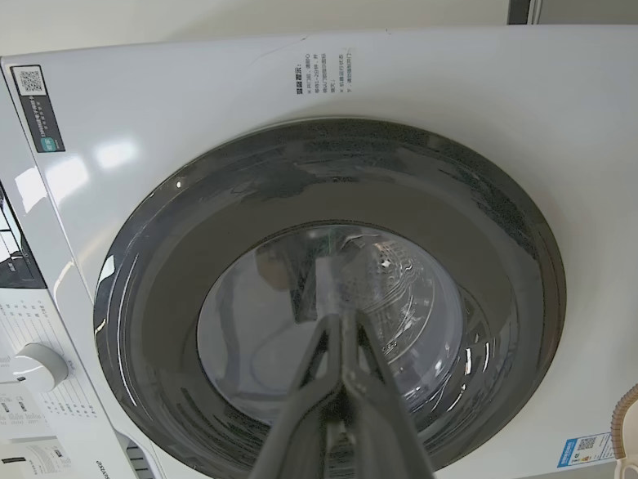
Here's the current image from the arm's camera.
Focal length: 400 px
Operator: Given pixel <149, 114> and pixel <42, 275>, return the one closer to the camera.
Robot: pixel <149, 114>
Operator: What's the straight distance from pixel <149, 114> over to pixel <421, 82>?
Robot: approx. 19.3 centimetres
Operator: What is the depth value of pixel <176, 129>?
Robot: approx. 29.3 centimetres
Operator: I want to know how far pixel <323, 151> is from the camera.
Robot: approx. 26.8 centimetres
Operator: Estimate how far pixel <323, 151> lies from pixel <176, 129> in the physical scene.
Robot: approx. 11.0 centimetres
Operator: Check whether the distance from the camera to pixel <622, 253> is below 20 centimetres.
Robot: no
